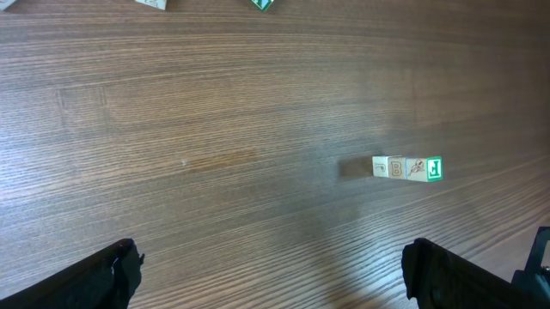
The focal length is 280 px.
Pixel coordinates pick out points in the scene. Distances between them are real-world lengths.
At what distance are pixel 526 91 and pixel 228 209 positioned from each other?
684 millimetres

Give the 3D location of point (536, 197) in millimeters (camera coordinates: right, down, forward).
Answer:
(576, 95, 609)

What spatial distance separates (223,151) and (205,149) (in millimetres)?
21

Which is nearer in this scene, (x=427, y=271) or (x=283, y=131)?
(x=427, y=271)

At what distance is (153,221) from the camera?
0.981ft

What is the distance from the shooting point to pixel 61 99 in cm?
26.8

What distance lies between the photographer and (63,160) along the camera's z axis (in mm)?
268

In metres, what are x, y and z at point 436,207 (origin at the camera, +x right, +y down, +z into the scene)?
(0.277, 0.090, 0.477)

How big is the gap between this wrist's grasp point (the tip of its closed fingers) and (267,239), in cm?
26.6

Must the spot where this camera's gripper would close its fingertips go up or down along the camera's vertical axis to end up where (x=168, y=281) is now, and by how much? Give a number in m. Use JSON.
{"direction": "down", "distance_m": 0.106}

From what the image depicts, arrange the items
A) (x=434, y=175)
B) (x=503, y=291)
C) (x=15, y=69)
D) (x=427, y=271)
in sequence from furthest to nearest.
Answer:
1. (x=434, y=175)
2. (x=15, y=69)
3. (x=427, y=271)
4. (x=503, y=291)

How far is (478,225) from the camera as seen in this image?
1.718ft

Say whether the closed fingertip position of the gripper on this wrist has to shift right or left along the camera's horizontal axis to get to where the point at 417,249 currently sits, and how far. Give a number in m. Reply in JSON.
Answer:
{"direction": "right", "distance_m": 0.047}

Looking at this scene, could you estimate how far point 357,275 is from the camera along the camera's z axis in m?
0.407

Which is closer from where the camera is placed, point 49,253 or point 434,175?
point 49,253

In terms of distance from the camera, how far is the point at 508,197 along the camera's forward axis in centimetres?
56.5

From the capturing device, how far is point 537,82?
2.014 ft

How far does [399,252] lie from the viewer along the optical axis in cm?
44.1

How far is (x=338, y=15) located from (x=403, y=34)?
0.129m

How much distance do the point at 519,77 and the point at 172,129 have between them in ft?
2.310

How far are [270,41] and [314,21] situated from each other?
7.7 cm

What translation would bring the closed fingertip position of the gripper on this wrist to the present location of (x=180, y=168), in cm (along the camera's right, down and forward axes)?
(-10.5, -1.8, 21.6)

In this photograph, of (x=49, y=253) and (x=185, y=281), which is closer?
(x=49, y=253)

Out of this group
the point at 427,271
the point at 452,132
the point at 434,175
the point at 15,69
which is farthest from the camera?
the point at 452,132

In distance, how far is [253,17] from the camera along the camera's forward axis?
34.8 centimetres

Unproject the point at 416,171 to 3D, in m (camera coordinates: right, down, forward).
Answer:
(0.178, 0.021, 0.351)

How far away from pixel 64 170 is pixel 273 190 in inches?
8.78
